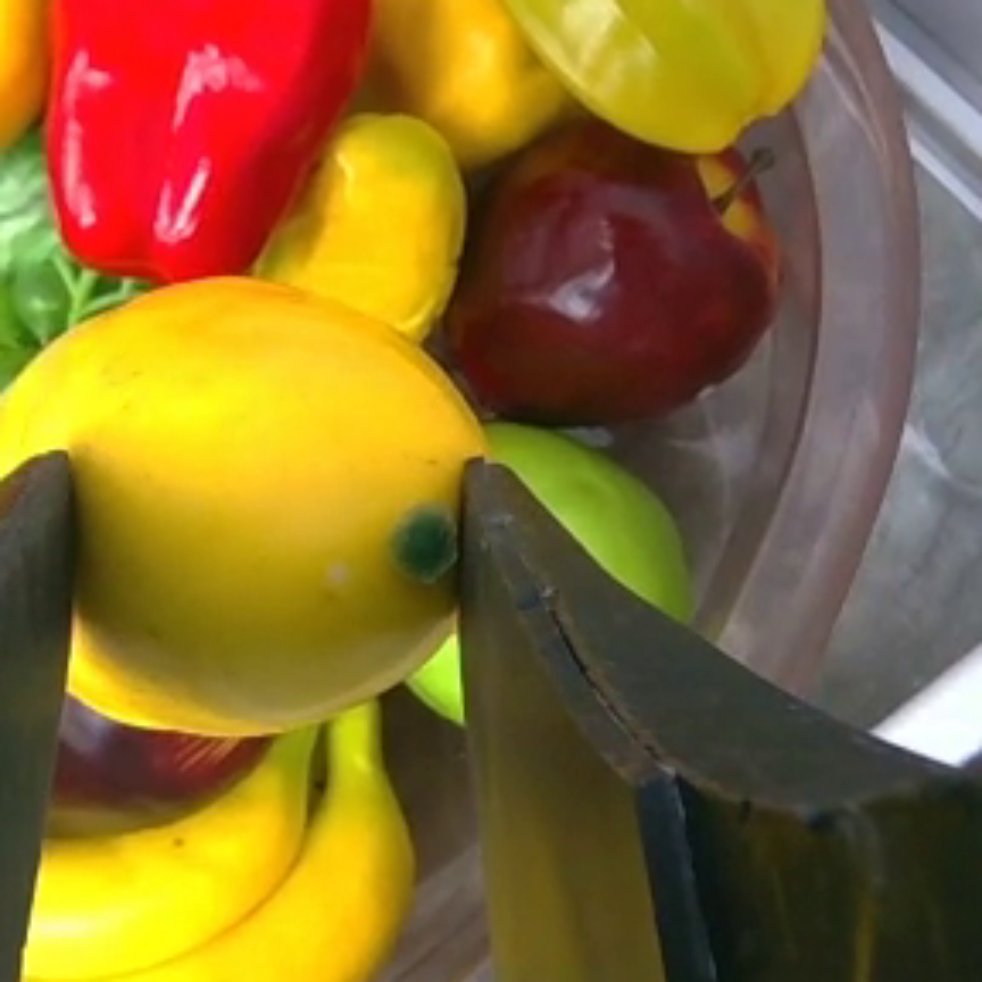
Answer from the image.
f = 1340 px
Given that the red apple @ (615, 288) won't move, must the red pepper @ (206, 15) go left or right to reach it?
Right.
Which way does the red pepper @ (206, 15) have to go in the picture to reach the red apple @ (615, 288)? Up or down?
Down.
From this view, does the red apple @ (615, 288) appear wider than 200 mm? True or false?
False.
